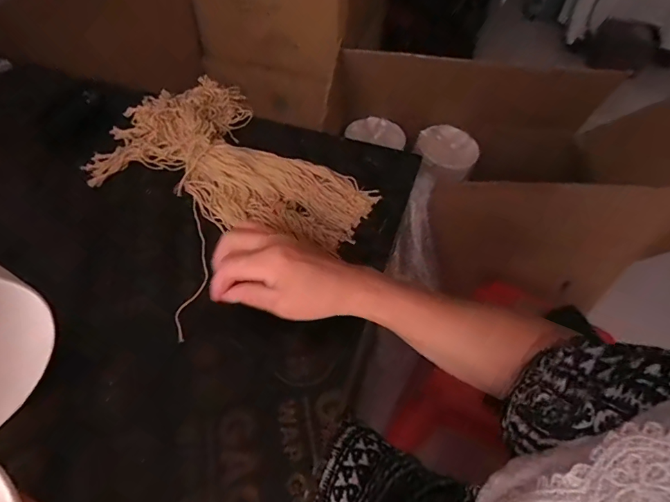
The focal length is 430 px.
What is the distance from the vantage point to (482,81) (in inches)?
42.20

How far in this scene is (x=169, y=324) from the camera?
421mm

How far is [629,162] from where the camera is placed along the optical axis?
4.302 ft

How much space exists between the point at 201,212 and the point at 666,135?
127.9 cm

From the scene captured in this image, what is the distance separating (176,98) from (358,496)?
57.4 centimetres

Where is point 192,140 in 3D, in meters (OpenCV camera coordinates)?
(-0.179, -0.140, 0.542)

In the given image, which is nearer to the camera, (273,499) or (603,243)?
(273,499)

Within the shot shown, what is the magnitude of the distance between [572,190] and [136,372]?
0.702 m

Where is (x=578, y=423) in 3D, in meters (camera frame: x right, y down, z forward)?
(0.141, 0.100, 0.249)

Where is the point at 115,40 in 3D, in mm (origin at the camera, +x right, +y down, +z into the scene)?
(-698, -669, 1369)

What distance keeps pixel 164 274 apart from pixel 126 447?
0.173 meters

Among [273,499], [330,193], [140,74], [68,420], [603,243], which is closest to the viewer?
[273,499]

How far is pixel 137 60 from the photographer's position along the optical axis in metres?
1.470

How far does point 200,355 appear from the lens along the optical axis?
401 mm

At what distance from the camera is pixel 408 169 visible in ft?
1.844

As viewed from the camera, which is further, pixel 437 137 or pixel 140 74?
pixel 140 74

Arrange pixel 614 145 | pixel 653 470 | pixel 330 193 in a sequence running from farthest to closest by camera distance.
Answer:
pixel 614 145 → pixel 330 193 → pixel 653 470

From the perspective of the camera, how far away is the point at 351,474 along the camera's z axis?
20.77 inches

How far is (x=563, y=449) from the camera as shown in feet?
0.802

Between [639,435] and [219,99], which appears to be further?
[219,99]

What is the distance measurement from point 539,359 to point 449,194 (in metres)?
0.450

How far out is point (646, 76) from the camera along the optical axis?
1.006 m

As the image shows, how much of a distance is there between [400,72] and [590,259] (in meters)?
0.628
